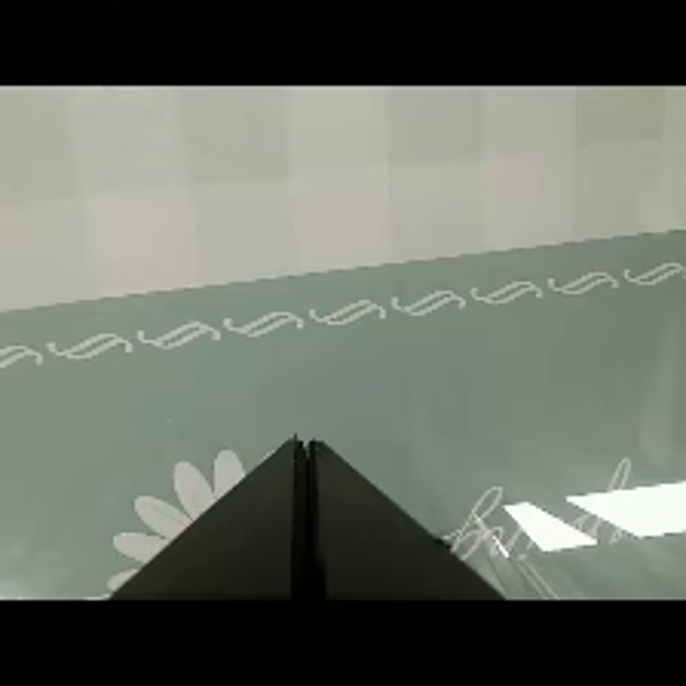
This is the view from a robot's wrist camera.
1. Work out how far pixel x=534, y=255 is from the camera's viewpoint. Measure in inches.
About 12.3 inches from the camera.
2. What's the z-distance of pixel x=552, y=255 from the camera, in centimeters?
The camera is 31.4 centimeters from pixel x=552, y=255.
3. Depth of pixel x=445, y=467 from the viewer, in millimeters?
Close to 334 millimeters.
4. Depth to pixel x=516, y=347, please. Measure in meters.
It's about 0.323 meters away.
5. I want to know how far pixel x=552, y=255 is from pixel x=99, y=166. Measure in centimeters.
~18.8 centimeters
